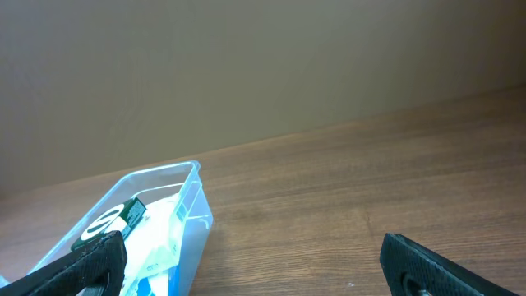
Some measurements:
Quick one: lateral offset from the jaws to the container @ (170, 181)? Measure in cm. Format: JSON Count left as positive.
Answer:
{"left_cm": 13.8}
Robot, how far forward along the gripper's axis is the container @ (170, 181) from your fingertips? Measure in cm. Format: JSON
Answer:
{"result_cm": 27.3}
